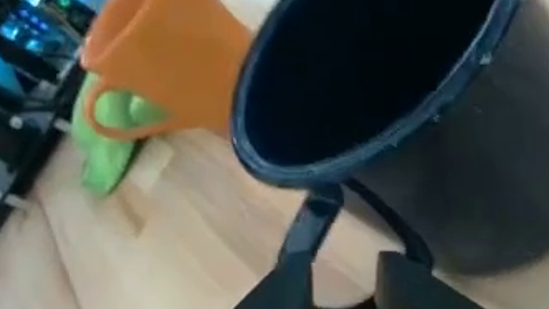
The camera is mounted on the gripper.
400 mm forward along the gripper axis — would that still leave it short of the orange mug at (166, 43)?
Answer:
no
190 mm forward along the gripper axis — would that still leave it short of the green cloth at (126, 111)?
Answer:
yes
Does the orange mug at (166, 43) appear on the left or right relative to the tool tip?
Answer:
For alignment with the orange mug at (166, 43), the direction of travel is left.
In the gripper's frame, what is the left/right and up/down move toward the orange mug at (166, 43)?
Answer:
In gripper coordinates, pointing the fingers straight at the orange mug at (166, 43) calls for a shift of 88 mm left and 21 mm up.
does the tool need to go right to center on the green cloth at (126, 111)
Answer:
no
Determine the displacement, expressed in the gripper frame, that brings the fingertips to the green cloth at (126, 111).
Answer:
The TCP reaches the green cloth at (126, 111) after a tool-frame translation of 156 mm left, 47 mm down and 340 mm forward.
